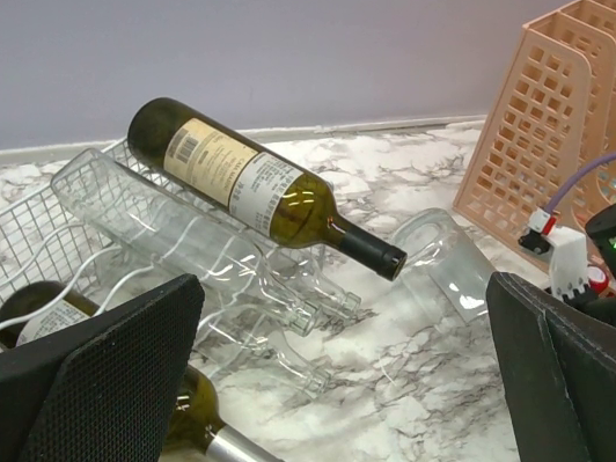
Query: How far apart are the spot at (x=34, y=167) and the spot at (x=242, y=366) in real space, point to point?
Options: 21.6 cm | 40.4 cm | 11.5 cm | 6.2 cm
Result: 40.4 cm
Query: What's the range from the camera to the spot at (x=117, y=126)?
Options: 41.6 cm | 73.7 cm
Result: 73.7 cm
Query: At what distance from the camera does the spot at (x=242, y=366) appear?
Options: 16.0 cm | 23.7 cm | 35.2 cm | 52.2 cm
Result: 52.2 cm
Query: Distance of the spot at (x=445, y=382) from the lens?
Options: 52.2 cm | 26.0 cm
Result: 52.2 cm
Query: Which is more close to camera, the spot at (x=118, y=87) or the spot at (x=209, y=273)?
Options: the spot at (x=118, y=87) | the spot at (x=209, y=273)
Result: the spot at (x=209, y=273)
